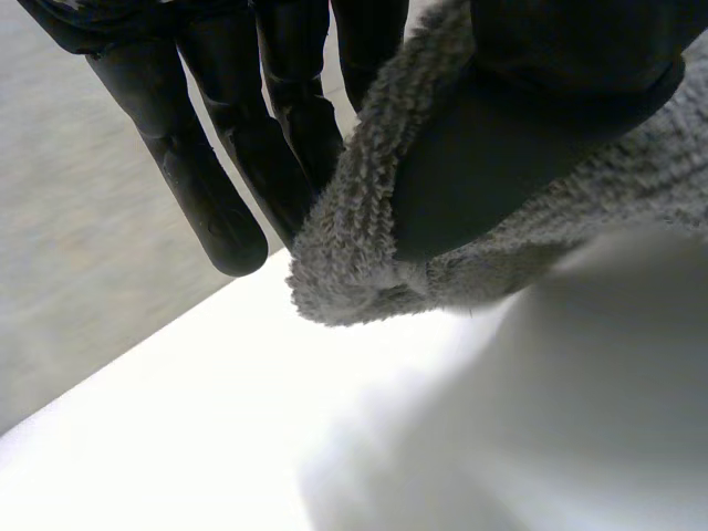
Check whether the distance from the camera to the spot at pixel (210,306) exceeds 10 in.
Yes
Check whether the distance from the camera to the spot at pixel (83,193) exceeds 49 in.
No
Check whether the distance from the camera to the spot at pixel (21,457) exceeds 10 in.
Yes
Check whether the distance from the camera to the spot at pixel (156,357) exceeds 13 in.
Yes
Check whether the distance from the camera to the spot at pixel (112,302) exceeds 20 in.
Yes
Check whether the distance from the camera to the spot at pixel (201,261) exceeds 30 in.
No
